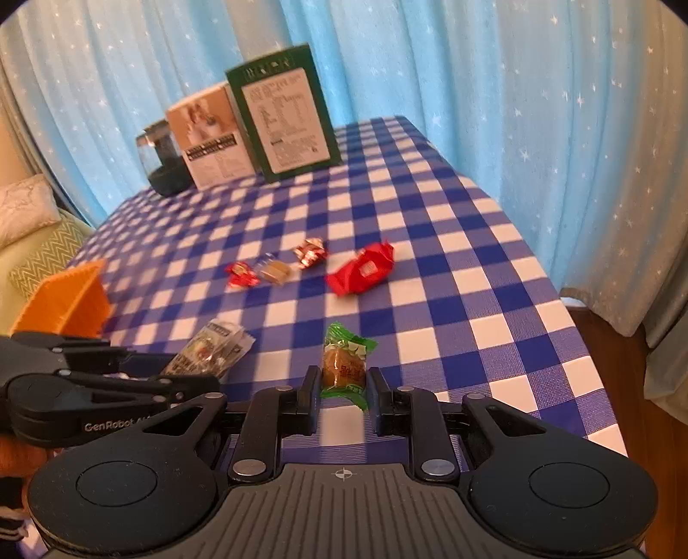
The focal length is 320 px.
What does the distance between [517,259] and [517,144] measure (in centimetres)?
56.6

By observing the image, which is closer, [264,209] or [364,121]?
[264,209]

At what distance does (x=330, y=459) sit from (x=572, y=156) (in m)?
0.839

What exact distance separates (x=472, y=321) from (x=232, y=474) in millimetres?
213

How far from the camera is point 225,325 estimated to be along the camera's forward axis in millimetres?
236

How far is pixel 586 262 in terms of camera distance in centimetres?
85.8

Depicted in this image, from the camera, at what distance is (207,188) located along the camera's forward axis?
572 mm

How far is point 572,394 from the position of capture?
0.165m

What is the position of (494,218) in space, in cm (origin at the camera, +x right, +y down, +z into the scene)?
(15.9, -8.4, 30.7)

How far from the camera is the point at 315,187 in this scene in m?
0.430

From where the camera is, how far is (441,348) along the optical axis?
0.221 metres

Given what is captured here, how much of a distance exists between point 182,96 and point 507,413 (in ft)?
3.325

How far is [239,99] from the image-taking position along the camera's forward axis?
388mm

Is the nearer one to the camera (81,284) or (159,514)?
(159,514)

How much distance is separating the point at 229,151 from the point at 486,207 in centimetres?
44.9

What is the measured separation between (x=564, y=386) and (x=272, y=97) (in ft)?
1.579

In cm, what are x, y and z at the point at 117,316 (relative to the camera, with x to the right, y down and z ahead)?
(-30.0, 2.5, 35.0)

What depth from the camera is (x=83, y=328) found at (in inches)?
11.92

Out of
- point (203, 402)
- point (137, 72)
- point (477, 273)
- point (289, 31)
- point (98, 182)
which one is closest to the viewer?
point (203, 402)

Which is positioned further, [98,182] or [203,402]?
[98,182]

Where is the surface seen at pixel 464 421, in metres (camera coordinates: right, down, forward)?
(0.035, 0.035, 0.083)

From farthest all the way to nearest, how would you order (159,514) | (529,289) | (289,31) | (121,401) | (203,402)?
(289,31)
(529,289)
(121,401)
(203,402)
(159,514)

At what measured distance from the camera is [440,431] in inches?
2.76
